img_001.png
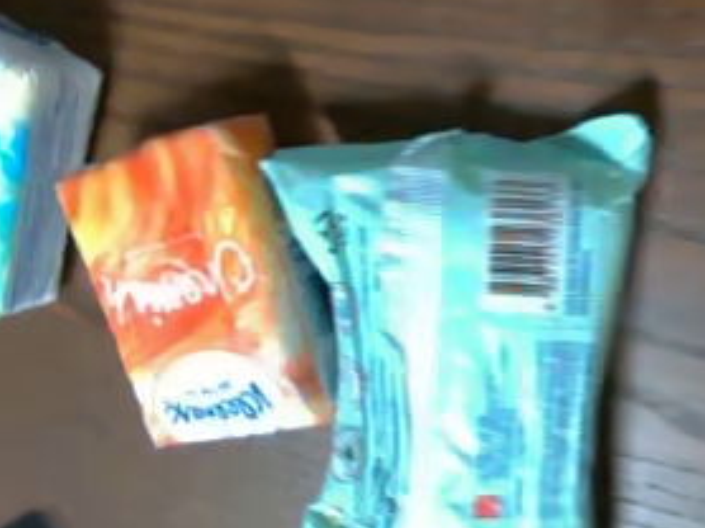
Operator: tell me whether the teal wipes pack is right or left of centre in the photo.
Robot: right
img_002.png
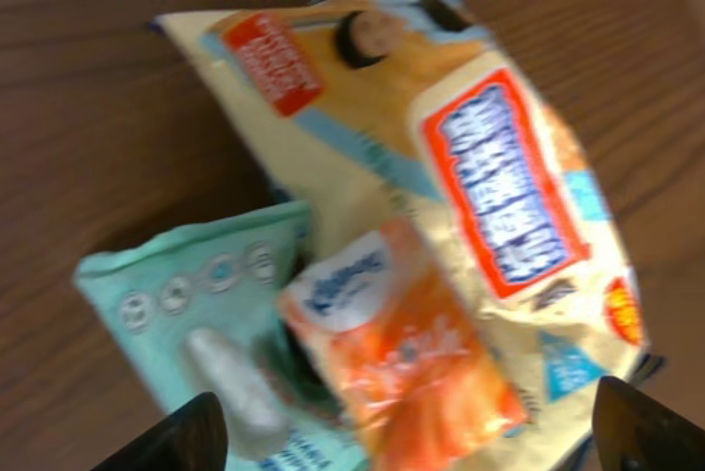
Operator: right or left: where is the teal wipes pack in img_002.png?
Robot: left
